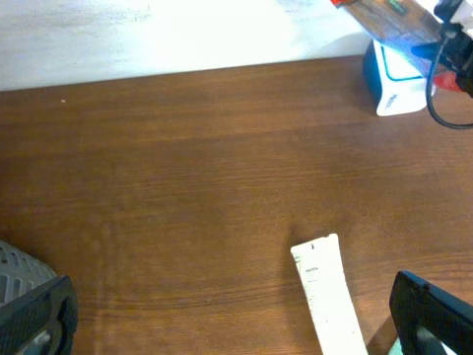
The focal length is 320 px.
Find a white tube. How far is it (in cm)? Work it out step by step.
Position in the image: (316, 254)
Endpoints: (308, 304), (349, 294)
Size in the image = sqrt((349 - 308)**2 + (304 - 294)**2) = 42 px
True size ~ 5.6 cm
Depth = focal length * true size / size in the image = 320 * 5.6 / 42 = 42.7 cm
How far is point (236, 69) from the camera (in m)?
0.61
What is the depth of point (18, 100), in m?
0.61
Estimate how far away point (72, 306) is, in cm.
9.5
